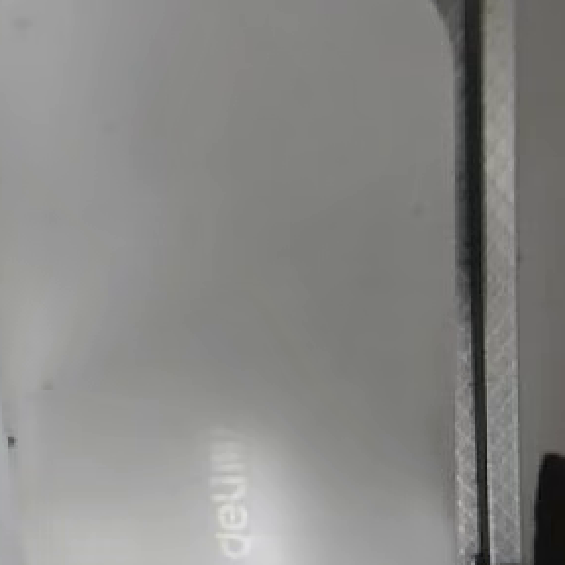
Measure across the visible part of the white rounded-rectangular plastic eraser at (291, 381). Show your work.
Physical size ~ 6.3 cm
Opposite edges: (13, 403), (449, 369)
Size in pixels = sqrt((449 - 13)**2 + (403 - 369)**2) = 437 px
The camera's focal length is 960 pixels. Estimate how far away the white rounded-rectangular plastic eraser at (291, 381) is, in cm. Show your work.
Depth = focal length * physical size / size in pixels = 960 * 6.3 / 437 = 13.8 cm
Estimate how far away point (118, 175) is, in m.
0.129
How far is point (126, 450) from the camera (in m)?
0.140
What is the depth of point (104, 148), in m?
0.129
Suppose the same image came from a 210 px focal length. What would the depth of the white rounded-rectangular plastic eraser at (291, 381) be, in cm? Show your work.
Depth = focal length * physical size / size in pixels = 210 * 6.3 / 437 = 3.0 cm
